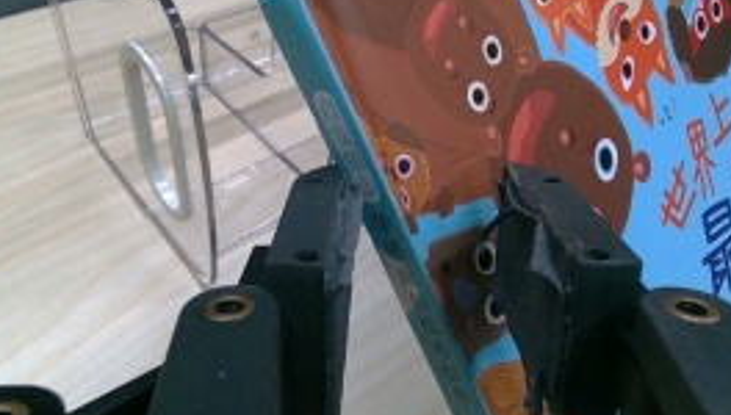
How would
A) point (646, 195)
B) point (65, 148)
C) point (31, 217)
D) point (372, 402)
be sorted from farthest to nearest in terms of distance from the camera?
1. point (65, 148)
2. point (31, 217)
3. point (372, 402)
4. point (646, 195)

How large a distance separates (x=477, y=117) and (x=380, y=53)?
2.4cm

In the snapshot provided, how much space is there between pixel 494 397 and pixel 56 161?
11.21 inches

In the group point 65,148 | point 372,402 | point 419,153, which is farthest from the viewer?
point 65,148

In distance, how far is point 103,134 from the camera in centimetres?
32.6

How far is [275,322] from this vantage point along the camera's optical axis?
0.067 meters

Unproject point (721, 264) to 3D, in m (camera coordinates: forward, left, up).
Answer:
(0.177, -0.106, -0.017)

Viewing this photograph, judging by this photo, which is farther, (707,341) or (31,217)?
(31,217)

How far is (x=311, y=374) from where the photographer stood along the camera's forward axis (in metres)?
0.078

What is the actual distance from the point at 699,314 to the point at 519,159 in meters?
0.054

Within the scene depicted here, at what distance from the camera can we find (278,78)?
0.388 meters

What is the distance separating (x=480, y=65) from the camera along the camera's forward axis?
10.7 centimetres

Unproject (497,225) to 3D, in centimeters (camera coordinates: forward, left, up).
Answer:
(10.3, -2.3, -0.3)

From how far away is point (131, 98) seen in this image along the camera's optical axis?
0.786ft

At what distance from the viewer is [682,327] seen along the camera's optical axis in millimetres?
65

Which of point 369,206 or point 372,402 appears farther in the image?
point 372,402

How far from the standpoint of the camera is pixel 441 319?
0.342 ft

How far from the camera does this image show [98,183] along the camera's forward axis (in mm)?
310

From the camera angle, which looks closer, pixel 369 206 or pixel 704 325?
pixel 704 325

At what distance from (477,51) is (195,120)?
0.390 ft

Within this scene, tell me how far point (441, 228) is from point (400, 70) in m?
0.028

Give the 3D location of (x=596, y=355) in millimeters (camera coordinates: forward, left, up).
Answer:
(75, -29, -18)

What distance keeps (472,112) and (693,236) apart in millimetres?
101
